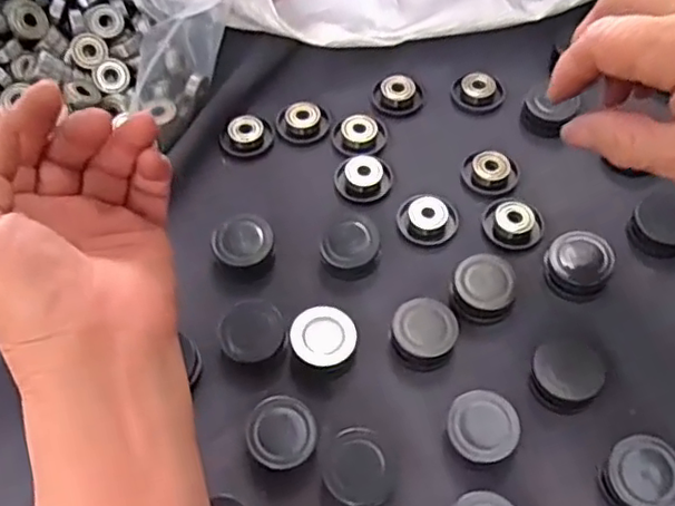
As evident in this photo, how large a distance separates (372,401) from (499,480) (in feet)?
0.229

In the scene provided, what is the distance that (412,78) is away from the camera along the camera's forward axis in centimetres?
45.4

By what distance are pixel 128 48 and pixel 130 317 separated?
239mm

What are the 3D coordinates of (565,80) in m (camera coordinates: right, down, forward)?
(0.094, -0.071, 0.287)

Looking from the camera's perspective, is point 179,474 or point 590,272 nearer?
point 179,474

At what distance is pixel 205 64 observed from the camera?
44.2 cm

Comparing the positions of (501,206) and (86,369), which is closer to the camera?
(86,369)

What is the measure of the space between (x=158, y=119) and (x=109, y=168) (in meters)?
0.115

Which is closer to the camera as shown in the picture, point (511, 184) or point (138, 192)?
point (138, 192)

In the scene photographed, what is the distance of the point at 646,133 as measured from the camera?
0.266 metres

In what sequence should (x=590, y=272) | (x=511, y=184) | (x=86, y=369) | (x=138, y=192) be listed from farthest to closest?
(x=511, y=184) → (x=590, y=272) → (x=138, y=192) → (x=86, y=369)

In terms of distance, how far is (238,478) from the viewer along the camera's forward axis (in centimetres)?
32.6

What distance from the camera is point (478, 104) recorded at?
0.447m

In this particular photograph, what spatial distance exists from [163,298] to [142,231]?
0.047m

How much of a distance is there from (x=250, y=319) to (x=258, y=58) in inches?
7.58

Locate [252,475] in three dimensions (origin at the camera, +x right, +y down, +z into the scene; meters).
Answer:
(-0.040, 0.105, 0.327)

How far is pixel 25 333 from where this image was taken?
244 millimetres

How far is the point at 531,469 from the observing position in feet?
1.055

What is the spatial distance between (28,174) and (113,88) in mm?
141

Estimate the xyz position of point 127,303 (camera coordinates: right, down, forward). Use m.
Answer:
(-0.079, 0.019, 0.263)

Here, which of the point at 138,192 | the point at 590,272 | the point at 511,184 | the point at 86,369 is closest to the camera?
the point at 86,369

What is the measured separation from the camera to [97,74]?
1.395ft

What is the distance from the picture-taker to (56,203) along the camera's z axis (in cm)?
29.5
